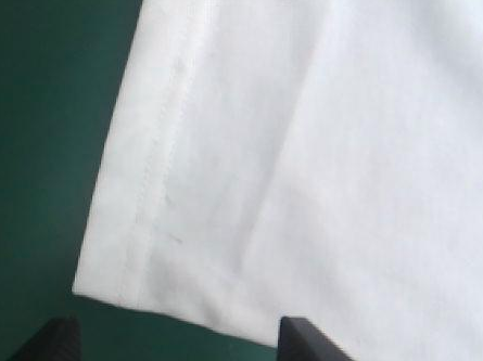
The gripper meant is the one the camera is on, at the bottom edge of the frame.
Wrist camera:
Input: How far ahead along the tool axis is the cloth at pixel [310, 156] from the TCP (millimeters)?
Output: ~59 mm
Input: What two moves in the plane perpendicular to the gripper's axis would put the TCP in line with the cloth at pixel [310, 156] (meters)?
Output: right: 0.043 m, then up: 0.031 m
